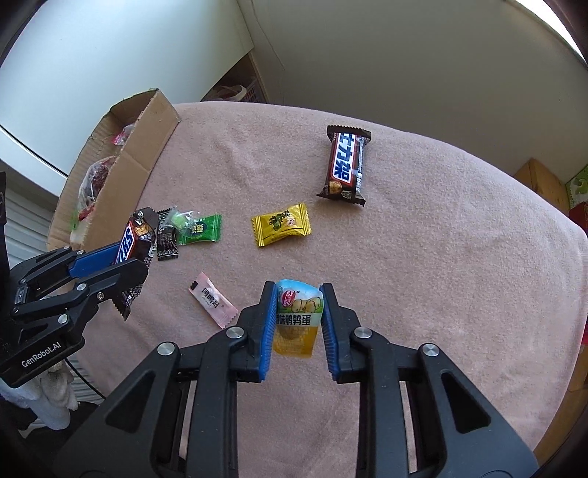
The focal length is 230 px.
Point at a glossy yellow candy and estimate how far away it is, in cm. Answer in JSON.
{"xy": [270, 228], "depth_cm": 18.4}
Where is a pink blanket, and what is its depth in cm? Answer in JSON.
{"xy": [452, 256], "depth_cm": 15.2}
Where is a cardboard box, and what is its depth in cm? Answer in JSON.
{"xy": [154, 117], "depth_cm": 22.0}
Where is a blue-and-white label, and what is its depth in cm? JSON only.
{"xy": [346, 140], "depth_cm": 18.3}
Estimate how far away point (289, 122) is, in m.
0.23
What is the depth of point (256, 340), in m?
0.07
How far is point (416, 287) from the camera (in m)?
0.15
